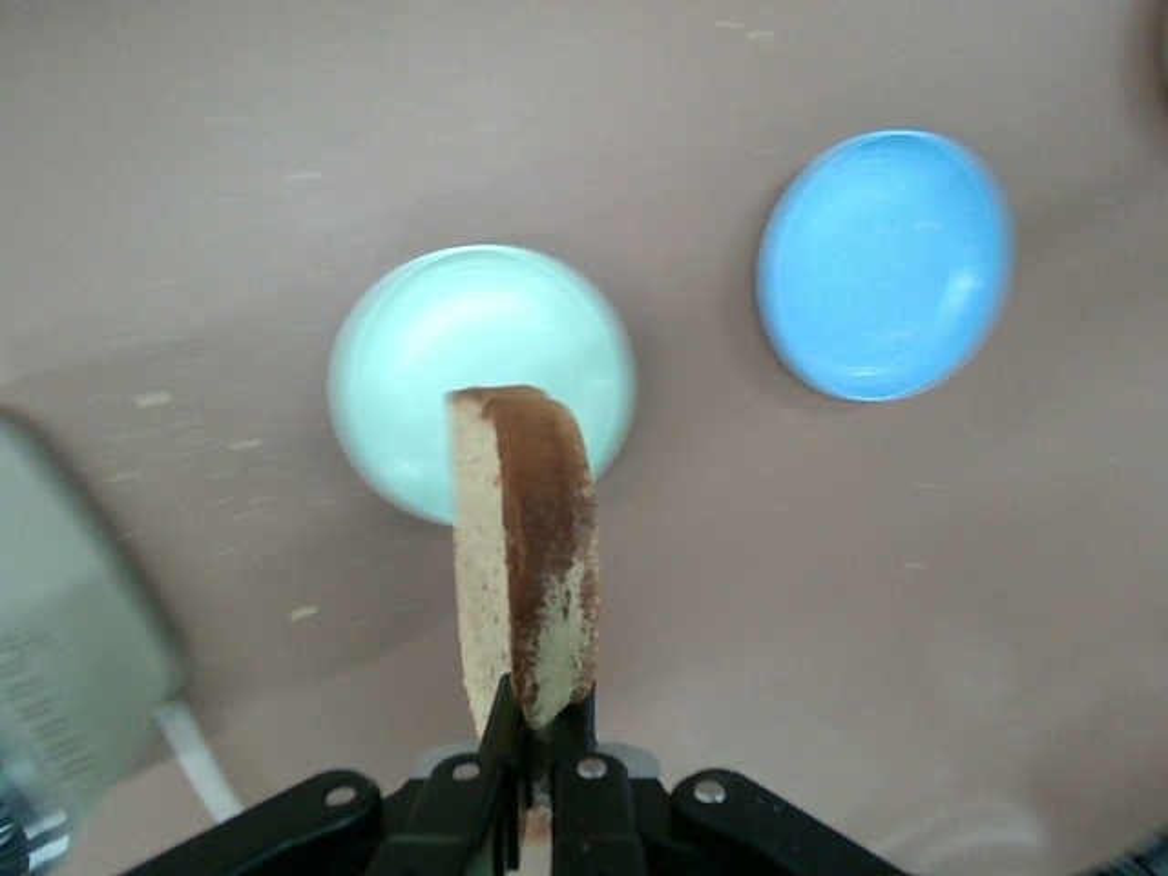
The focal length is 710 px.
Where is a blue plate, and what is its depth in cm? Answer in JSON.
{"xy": [886, 256], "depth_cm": 53.7}
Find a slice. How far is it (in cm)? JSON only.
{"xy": [524, 506], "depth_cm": 13.8}
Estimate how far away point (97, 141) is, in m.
0.440
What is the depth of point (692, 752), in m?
0.632
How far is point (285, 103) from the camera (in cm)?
45.1
